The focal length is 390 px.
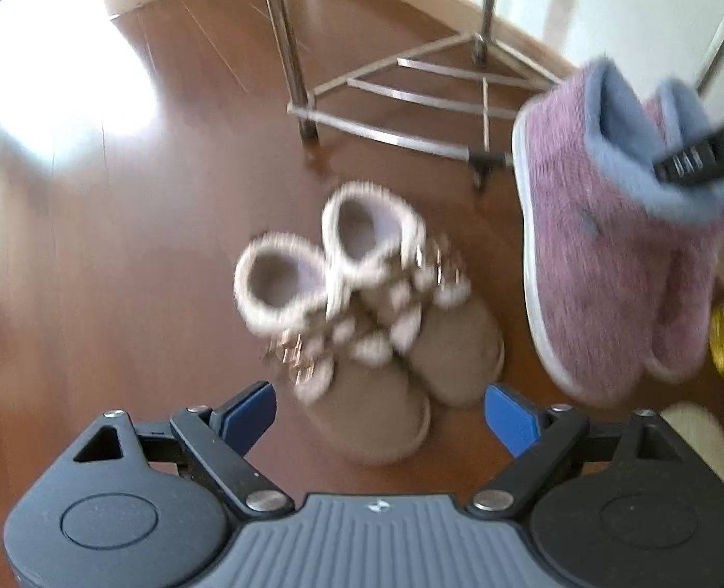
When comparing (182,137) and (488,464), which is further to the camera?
(182,137)

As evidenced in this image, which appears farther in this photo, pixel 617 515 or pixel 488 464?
pixel 488 464

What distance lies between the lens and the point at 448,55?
1.893ft

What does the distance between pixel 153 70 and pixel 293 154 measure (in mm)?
530

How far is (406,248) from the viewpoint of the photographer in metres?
0.350

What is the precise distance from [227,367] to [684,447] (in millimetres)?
391

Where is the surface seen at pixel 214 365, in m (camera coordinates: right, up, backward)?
(-0.158, -0.076, -0.384)

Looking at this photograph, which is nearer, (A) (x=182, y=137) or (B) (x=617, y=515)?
(B) (x=617, y=515)

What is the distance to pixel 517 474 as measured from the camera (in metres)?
0.067

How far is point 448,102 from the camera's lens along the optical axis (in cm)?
51.7

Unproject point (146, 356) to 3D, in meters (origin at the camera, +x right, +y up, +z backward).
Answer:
(-0.253, -0.071, -0.395)

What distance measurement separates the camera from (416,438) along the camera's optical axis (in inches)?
13.34

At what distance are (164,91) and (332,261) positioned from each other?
23.20 inches

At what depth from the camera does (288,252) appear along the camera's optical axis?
367 mm

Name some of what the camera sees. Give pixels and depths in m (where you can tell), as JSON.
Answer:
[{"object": "reddish-brown wooden floor", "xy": [123, 281], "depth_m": 0.438}, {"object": "pale wall", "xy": [639, 13]}]

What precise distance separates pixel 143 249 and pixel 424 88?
0.478 meters

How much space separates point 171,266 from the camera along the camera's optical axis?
44.0 cm

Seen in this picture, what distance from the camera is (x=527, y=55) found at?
1.643 ft
